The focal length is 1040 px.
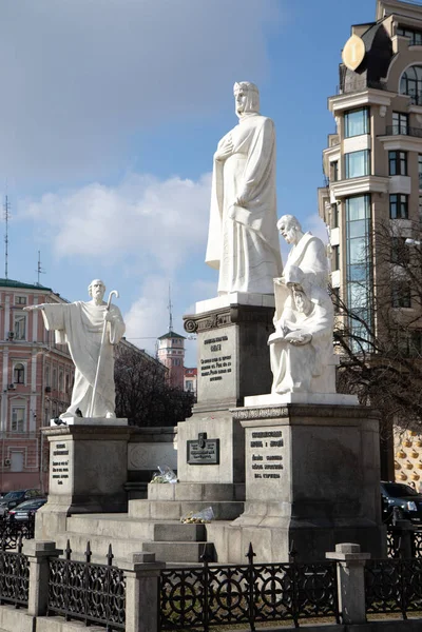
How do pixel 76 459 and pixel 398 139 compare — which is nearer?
pixel 76 459

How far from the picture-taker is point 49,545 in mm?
11594

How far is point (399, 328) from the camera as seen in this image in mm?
31812

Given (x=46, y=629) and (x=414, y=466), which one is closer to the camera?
(x=46, y=629)

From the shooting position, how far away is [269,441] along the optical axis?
1280 centimetres

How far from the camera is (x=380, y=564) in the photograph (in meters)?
11.0

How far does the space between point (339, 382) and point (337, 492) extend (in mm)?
17825

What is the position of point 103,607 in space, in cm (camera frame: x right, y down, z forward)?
(-105, 285, 1020)

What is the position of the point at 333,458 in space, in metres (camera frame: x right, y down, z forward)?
(1.51, 1.75, 12.78)

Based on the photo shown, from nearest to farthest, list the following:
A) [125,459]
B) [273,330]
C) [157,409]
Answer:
[273,330] → [125,459] → [157,409]

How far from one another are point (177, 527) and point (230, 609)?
3.48 meters

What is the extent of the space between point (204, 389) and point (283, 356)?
3.50 m

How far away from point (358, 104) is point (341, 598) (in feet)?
149

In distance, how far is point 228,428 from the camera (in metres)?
15.1

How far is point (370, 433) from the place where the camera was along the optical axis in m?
13.3

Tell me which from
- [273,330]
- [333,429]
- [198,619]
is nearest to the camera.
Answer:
[198,619]

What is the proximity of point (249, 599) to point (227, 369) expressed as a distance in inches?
244

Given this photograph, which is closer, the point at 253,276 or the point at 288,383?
the point at 288,383

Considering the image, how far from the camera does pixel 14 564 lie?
12.5m

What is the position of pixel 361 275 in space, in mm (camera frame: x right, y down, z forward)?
(7296, -1971, 50656)

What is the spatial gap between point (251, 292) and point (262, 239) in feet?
3.10

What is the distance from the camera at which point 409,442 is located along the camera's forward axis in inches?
1818

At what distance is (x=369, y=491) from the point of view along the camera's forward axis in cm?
1312
